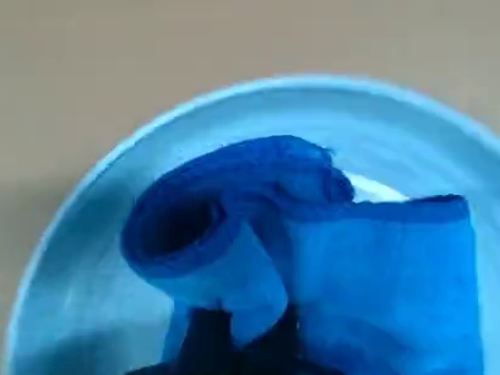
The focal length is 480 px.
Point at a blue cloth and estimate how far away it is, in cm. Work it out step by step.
Pixel: (254, 229)
Edge pixels: (128, 221), (478, 308)
Span in pixels = sqrt((478 - 128)^2 + (308 - 221)^2) = 361 px
Real span: about 10.5 cm
Distance = focal length * real span / span in pixels = 480 * 10.5 / 361 = 14.0 cm
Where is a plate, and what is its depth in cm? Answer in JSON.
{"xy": [88, 322], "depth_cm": 16.7}
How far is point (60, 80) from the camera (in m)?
0.182
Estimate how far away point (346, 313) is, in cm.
13.2
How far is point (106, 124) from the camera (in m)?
0.181
